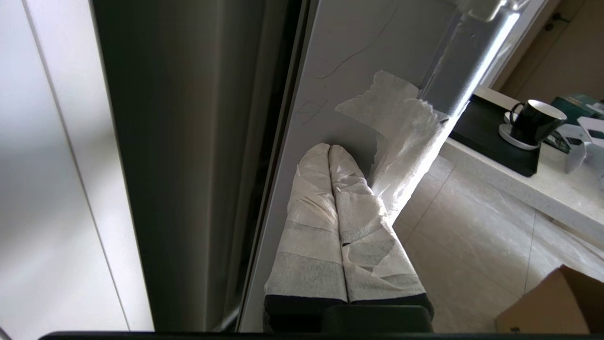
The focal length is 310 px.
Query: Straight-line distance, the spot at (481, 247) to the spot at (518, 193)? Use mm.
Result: Close to 1169 mm.
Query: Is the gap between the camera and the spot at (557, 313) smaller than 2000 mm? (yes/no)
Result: Yes.
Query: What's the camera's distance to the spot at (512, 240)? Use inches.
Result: About 65.7 in.
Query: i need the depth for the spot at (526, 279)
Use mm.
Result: Roughly 1476 mm from the viewpoint.
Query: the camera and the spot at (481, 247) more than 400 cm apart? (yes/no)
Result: No.
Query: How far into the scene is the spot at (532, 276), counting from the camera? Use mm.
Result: Roughly 1498 mm.
